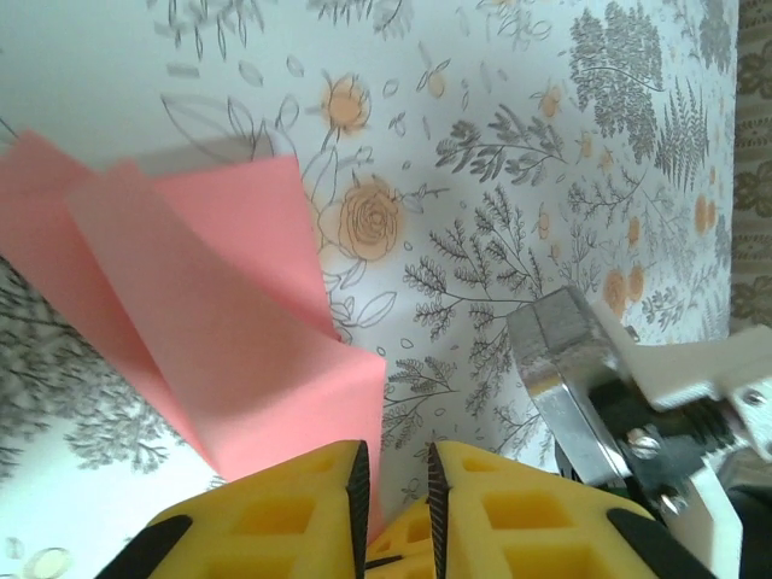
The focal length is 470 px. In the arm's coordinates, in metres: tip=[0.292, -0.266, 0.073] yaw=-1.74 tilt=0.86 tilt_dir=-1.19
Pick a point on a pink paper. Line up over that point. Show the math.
Pink paper: at (269, 391)
Going straight down, the gripper lands at: (267, 409)
Offset right in the picture ≈ 0.001 m
Offset up in the picture ≈ 0.005 m
Picture right, in the arm's axes = (cos(yaw), sin(yaw)) = (cos(-1.74), sin(-1.74)) = (-0.168, -0.986)
Picture up, in the arm's axes = (-sin(yaw), cos(yaw)) = (0.986, -0.168)
Move = offset right × picture right + offset up × picture up = 0.001 × (-0.168, -0.986) + 0.005 × (0.986, -0.168) = (0.005, -0.002) m
New position = tip + move = (0.292, -0.266) + (0.005, -0.002) = (0.297, -0.268) m
Distance to move = √(0.005² + (-0.002)²) = 0.005 m
Lined up before the move (within 0.02 m)? 0.005 < 0.02, so yes
